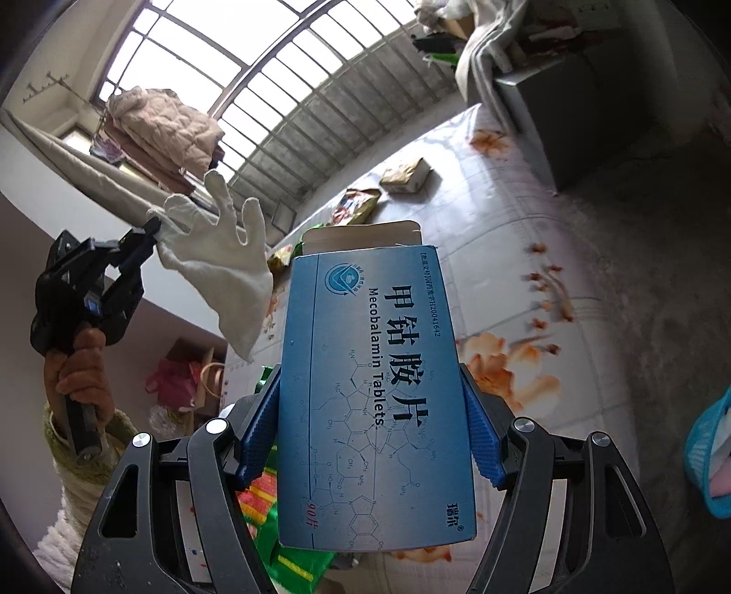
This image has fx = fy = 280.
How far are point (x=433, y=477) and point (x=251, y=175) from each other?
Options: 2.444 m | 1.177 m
2.444 m
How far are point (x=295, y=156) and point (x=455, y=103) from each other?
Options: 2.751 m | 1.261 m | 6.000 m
1.261 m
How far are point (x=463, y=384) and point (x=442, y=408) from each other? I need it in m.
0.014 m.
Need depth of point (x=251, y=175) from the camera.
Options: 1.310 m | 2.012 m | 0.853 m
2.012 m
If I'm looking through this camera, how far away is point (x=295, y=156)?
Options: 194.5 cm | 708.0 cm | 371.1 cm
194.5 cm
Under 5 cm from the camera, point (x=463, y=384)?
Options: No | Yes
No
